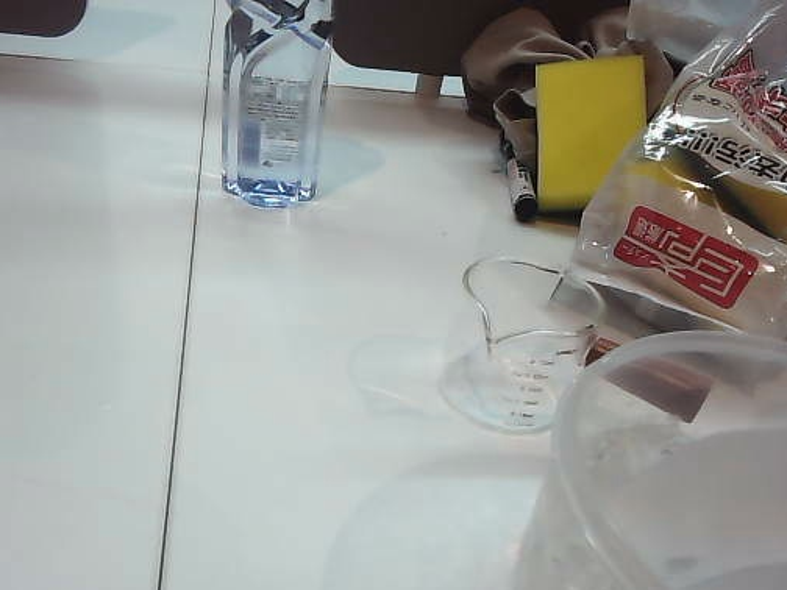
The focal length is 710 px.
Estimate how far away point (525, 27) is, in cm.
57.0
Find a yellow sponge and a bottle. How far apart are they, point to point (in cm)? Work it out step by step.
Yellow sponge: pixel (592, 100), depth ~ 46.9 cm
Bottle: pixel (277, 66), depth ~ 39.5 cm
Difference in the image plane ~ 20.2 cm
Depth difference = 46.9 - 39.5 = 7.4 cm
Total distance = sqrt(difference in the image plane**2 + depth difference**2) = sqrt(20.2**2 + 7.4**2) = 21.5 cm
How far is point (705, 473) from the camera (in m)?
0.24
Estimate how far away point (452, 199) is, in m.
0.49
